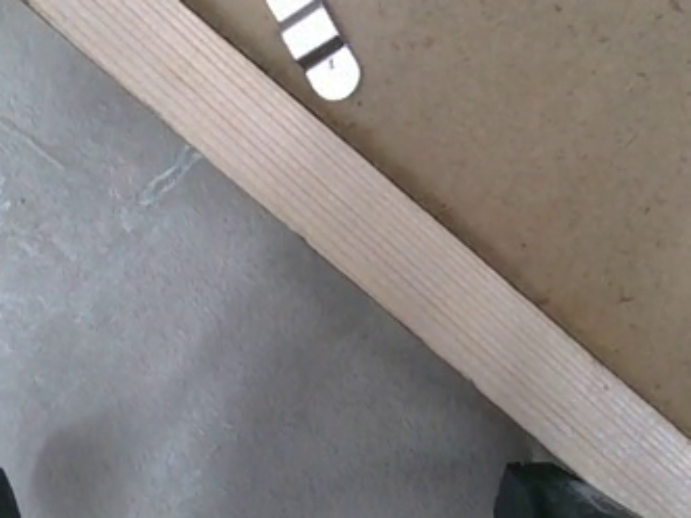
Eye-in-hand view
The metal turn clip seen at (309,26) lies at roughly 14.5 cm from the camera.
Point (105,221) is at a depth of 15.1 cm.
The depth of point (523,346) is 13.1 cm.
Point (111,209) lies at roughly 15.1 cm from the camera.
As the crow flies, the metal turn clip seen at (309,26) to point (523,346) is 6.0 cm.
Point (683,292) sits 14.6 cm from the camera.
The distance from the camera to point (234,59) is 13.4 cm.
